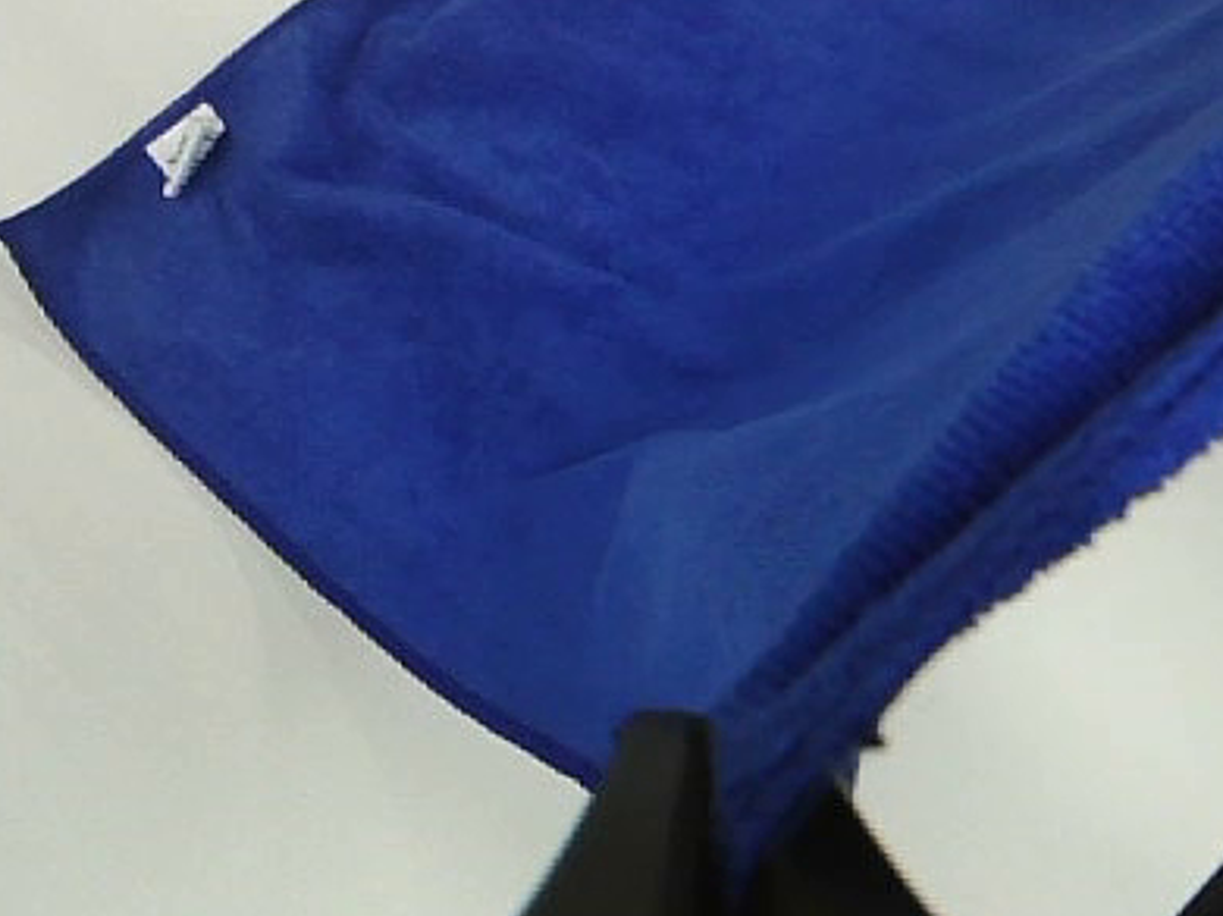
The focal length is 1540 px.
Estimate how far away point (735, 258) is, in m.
0.483
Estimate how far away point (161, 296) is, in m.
0.498
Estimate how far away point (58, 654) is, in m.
0.466
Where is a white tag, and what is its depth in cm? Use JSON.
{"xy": [186, 152], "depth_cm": 50.9}
